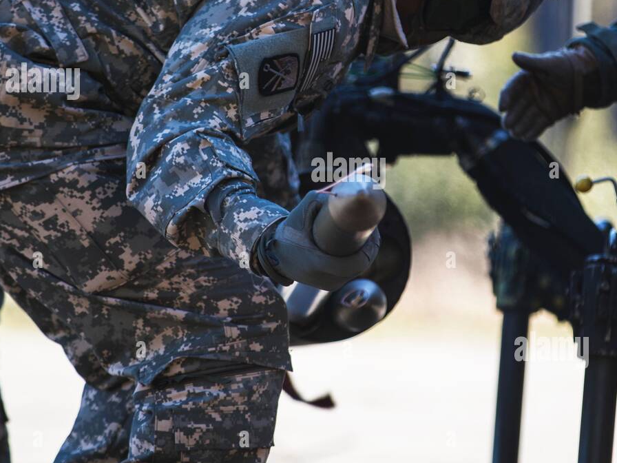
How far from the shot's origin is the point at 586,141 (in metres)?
10.2

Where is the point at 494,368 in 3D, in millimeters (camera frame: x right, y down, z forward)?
(1022, 753, 6501)

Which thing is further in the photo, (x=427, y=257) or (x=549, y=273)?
(x=427, y=257)

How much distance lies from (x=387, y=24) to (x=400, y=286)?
32.4 inches

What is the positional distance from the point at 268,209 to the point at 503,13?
768mm

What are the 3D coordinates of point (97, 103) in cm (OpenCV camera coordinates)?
(-36, -22, 201)

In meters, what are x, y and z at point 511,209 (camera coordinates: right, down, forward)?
(0.46, -0.05, 2.68)

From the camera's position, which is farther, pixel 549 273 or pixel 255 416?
pixel 549 273

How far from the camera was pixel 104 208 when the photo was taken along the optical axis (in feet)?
6.51

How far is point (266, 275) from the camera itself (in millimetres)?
1539

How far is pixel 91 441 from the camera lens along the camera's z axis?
208 centimetres

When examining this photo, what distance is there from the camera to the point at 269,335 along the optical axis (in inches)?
78.1

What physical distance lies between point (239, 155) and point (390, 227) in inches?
41.0

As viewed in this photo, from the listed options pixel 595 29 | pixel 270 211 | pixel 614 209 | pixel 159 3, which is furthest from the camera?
pixel 614 209

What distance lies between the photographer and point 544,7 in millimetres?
9424

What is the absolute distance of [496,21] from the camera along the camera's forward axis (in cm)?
212

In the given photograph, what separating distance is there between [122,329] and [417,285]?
705 centimetres

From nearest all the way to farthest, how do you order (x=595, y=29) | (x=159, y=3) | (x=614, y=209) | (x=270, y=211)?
(x=270, y=211), (x=159, y=3), (x=595, y=29), (x=614, y=209)

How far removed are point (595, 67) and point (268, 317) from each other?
3.14 ft

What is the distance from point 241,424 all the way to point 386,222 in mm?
850

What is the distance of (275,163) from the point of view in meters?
2.37

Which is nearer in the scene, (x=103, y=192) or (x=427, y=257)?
(x=103, y=192)

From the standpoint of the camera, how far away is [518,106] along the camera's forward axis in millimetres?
2570
